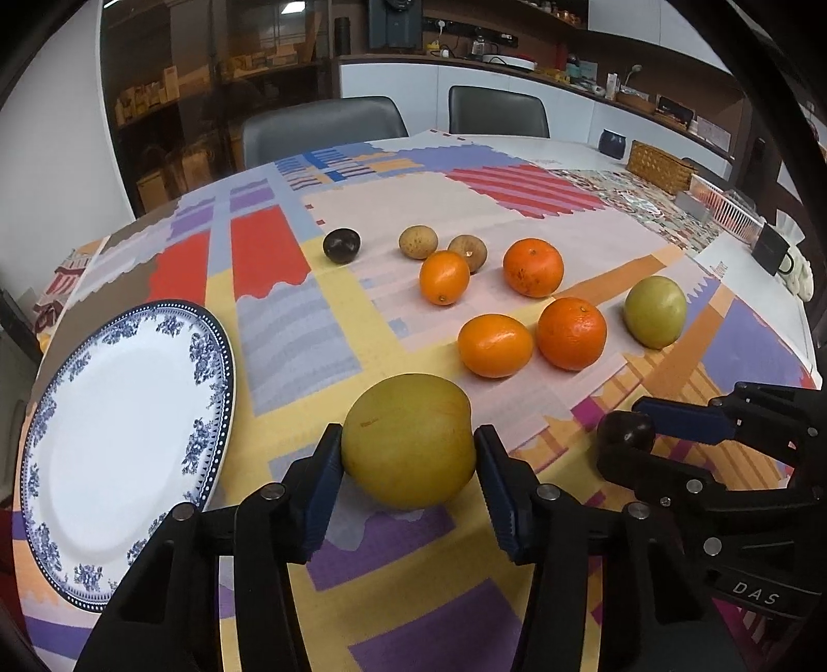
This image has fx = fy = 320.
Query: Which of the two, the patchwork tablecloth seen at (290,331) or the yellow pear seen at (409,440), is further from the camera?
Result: The patchwork tablecloth.
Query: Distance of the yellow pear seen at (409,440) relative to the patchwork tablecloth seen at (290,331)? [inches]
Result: Roughly 4.7in.
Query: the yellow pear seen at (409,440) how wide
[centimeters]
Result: Looks like 4.3cm.
